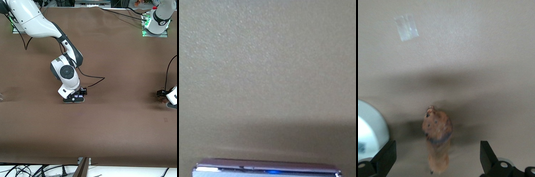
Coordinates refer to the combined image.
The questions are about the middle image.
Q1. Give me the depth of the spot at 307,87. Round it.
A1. 15 cm

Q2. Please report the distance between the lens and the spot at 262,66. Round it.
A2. 15 cm

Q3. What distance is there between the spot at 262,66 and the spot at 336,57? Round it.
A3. 4 cm

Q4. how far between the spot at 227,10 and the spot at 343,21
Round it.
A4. 6 cm

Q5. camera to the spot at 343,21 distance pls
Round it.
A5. 15 cm

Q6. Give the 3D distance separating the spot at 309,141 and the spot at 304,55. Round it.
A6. 5 cm

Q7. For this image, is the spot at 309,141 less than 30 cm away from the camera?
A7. yep

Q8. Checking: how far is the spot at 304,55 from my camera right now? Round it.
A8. 15 cm

